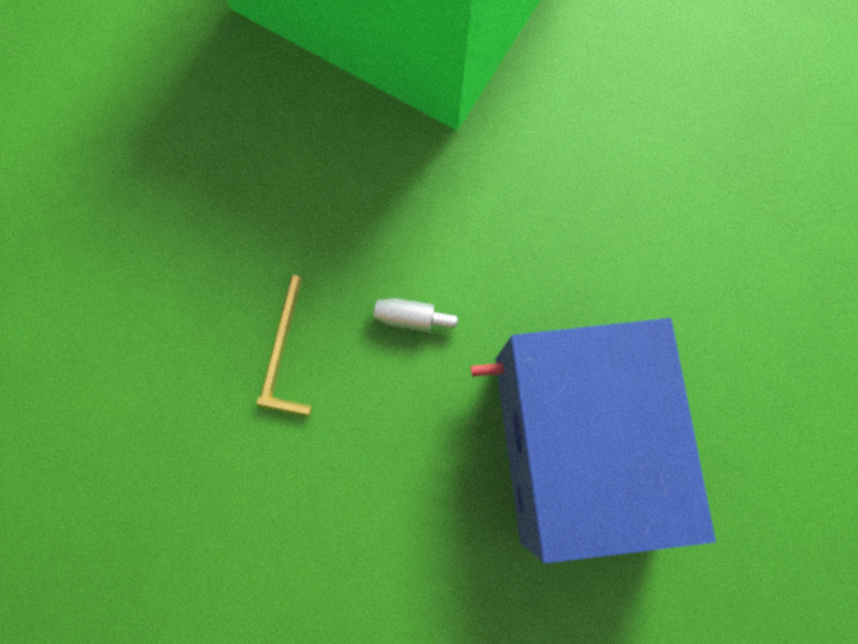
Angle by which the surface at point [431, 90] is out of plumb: 0 degrees
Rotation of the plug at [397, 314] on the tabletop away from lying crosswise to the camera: 9 degrees
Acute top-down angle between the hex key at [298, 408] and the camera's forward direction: 8 degrees
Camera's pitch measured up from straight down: 13 degrees
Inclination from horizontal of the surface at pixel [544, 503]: 0 degrees
